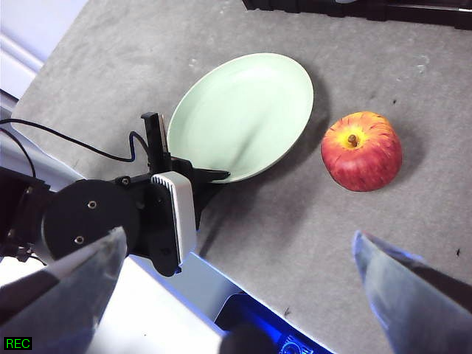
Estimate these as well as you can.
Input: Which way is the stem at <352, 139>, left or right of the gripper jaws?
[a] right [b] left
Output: a
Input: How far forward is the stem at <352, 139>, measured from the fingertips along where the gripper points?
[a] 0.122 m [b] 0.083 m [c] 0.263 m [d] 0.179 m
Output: d
